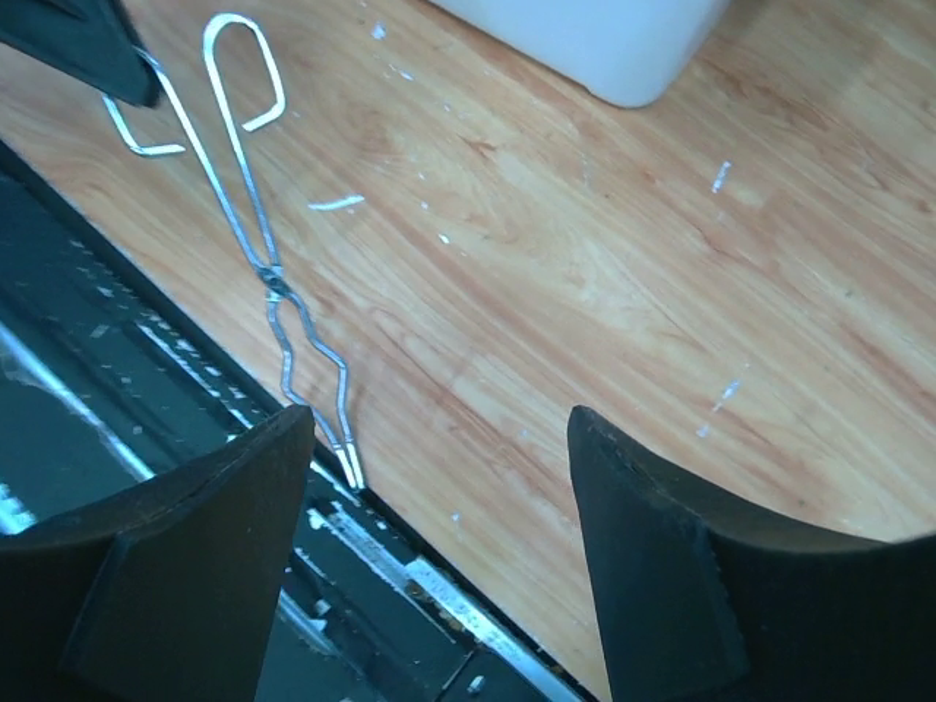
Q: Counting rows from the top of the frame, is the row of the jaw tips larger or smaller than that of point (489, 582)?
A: smaller
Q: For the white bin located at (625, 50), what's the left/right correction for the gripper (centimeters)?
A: 10.1 cm to the right
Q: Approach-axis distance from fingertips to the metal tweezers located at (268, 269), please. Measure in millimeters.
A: 173 mm
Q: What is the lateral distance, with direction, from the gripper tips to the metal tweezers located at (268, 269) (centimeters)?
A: 11.0 cm to the left
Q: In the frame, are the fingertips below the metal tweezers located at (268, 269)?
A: yes
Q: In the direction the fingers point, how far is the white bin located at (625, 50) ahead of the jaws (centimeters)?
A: 26.6 cm
